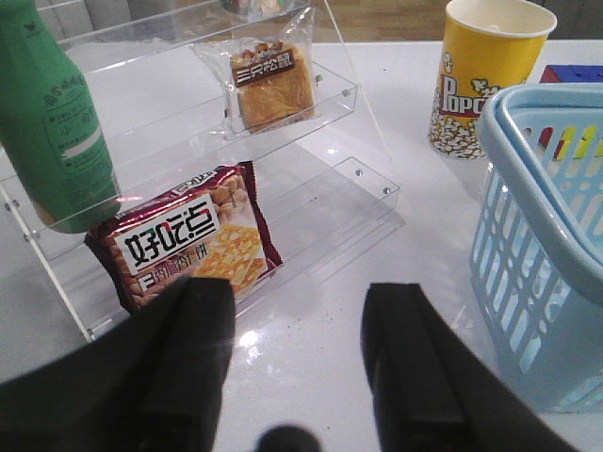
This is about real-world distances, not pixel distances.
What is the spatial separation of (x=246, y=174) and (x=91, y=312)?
0.646ft

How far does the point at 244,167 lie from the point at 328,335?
0.170 metres

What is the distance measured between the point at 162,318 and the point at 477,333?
15.50 inches

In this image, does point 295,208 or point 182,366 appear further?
point 295,208

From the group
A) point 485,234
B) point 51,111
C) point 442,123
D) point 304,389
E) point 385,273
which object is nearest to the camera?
point 51,111

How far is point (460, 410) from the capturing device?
0.236 feet

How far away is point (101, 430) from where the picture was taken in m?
0.068

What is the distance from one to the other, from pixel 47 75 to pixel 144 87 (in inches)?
18.65

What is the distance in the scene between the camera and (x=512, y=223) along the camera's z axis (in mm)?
359

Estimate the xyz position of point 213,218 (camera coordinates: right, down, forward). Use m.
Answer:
(-0.074, 0.011, 0.384)

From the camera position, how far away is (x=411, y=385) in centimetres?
7.7

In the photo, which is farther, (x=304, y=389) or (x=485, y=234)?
(x=485, y=234)

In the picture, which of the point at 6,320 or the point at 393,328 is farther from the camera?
the point at 6,320

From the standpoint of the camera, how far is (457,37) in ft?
1.709

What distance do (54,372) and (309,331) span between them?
363 millimetres

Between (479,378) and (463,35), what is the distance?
507 mm

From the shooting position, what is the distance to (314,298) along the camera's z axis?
45.0 cm

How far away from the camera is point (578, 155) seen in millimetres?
417

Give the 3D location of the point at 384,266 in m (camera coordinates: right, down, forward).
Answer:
(0.086, 0.064, 0.482)

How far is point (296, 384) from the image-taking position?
1.266 ft

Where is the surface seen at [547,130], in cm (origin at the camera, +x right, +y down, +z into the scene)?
(21.2, -6.5, 40.2)

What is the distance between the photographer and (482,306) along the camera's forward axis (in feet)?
1.443

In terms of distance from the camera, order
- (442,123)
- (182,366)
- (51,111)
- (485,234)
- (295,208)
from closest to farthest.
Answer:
(182,366)
(51,111)
(485,234)
(295,208)
(442,123)
